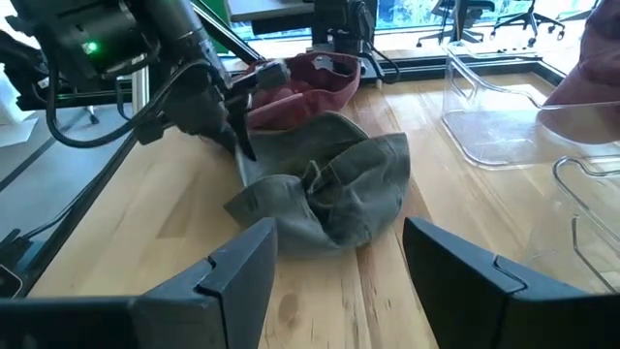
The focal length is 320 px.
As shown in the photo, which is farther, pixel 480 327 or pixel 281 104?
pixel 281 104

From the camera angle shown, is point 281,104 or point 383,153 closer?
point 383,153

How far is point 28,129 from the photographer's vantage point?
238.8 centimetres

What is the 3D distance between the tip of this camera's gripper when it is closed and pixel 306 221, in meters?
0.19

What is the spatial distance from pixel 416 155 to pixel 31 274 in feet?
1.47

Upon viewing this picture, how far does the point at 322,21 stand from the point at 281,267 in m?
0.43

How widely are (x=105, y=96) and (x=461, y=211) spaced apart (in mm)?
661

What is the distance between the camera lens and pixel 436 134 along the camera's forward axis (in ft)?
1.52

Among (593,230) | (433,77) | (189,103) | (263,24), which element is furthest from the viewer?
(263,24)

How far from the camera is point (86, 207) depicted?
383 millimetres

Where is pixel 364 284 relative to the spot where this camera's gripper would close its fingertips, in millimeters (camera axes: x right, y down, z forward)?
(34, 79, 173)

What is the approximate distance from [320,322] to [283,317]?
31 mm

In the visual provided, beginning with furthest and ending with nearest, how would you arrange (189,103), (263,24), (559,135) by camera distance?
(263,24), (559,135), (189,103)

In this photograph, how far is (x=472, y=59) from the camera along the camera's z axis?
2.057ft

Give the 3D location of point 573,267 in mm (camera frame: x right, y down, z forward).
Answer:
(233, 82, 280)

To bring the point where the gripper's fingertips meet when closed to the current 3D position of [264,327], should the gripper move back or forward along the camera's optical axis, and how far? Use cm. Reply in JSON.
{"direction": "forward", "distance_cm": 14.8}

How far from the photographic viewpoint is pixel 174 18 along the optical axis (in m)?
0.29

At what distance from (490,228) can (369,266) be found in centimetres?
13.6

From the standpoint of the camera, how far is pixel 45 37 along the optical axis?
0.23 meters

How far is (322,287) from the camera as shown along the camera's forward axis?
0.28m

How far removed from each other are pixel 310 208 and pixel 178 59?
19.3 cm

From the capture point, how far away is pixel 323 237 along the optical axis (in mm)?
295

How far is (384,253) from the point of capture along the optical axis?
307mm

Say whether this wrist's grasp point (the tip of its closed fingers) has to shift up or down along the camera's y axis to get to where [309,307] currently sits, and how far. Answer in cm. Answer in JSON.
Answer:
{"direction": "down", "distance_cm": 9.4}

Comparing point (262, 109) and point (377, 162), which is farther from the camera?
point (262, 109)

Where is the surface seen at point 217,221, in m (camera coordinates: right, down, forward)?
(-0.110, 0.051, 0.354)

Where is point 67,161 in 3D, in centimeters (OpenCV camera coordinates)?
(-159.3, -9.4, 200.1)
